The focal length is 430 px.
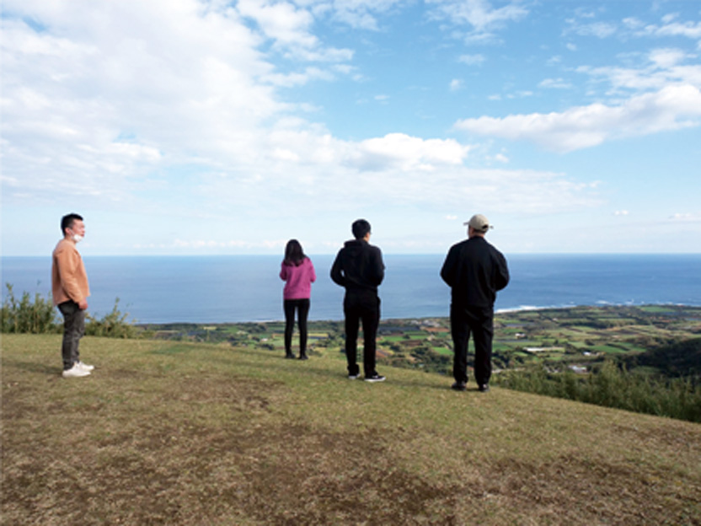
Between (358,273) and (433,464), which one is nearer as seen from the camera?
(433,464)

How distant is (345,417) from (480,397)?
79.8 inches

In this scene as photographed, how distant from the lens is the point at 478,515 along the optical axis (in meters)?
2.73

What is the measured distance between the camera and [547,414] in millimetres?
4891

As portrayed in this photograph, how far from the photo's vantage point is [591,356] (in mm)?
29953

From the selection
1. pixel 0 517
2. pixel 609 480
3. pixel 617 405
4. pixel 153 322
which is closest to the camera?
pixel 0 517

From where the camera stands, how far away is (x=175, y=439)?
12.7ft

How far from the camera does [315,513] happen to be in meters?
2.73

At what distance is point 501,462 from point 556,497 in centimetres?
60

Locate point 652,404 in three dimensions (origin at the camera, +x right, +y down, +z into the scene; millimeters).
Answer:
(4277, 1998, 6039)

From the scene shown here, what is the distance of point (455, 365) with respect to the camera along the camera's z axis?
19.5 feet

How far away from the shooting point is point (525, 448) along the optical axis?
3.87 metres

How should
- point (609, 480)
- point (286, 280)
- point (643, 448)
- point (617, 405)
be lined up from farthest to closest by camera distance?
point (286, 280) → point (617, 405) → point (643, 448) → point (609, 480)

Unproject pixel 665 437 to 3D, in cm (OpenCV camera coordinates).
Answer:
(316, 175, 429)

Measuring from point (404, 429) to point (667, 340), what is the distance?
150 ft

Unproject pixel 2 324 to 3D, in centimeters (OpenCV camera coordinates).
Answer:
(-871, 153, 1069)

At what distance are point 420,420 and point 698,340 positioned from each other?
26.2 meters

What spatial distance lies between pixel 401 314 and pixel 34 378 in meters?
73.3

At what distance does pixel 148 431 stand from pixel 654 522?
4067 mm

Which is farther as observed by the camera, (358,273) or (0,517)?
(358,273)

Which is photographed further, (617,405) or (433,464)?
(617,405)

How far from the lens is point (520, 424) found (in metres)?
4.50

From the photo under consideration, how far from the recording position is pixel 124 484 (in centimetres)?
308
